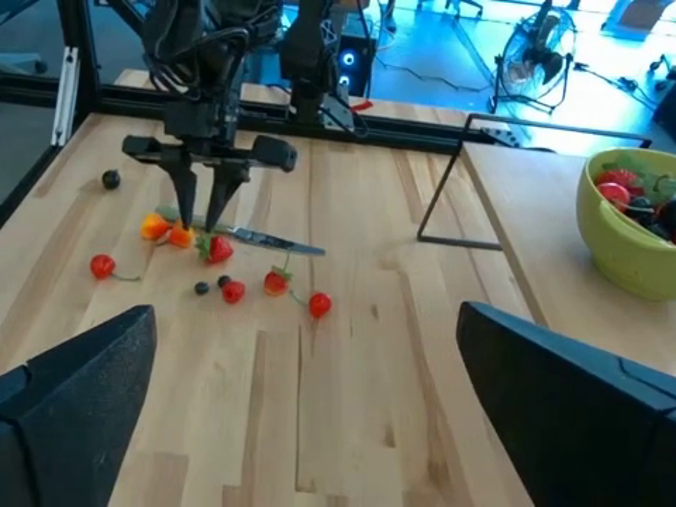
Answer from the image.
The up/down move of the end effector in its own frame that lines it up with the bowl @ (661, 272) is 6.2 cm down.
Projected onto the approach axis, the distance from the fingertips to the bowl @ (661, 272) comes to 18.1 cm.
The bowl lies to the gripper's right.
